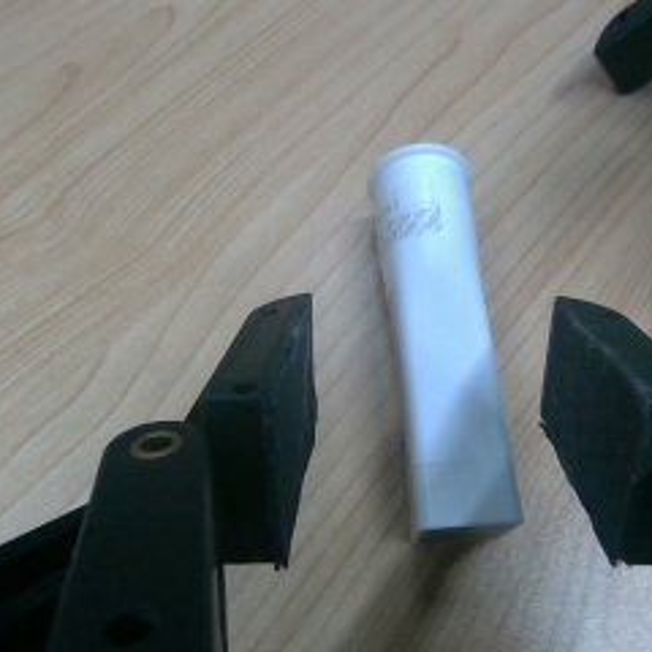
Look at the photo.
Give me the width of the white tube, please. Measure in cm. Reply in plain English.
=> For the white tube, the width is 1.9 cm.
